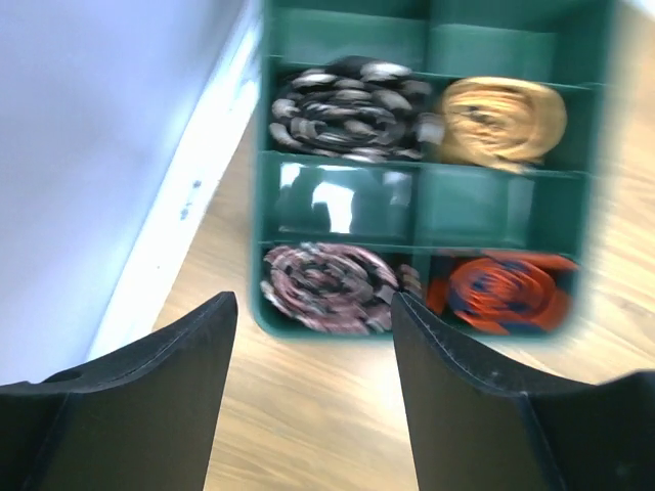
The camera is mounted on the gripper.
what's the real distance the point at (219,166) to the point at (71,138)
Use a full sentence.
The 3D distance between the point at (219,166) and the point at (71,138) comes to 13.5 centimetres.
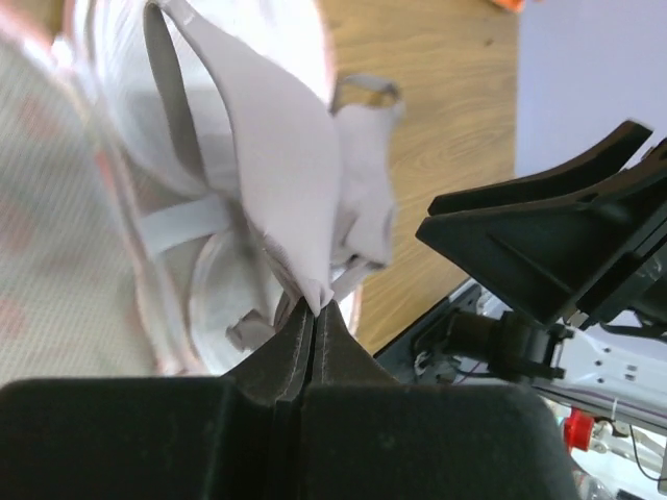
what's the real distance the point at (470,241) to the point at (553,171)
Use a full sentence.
The 3D distance between the point at (470,241) and the point at (553,171) comes to 7.7 centimetres.
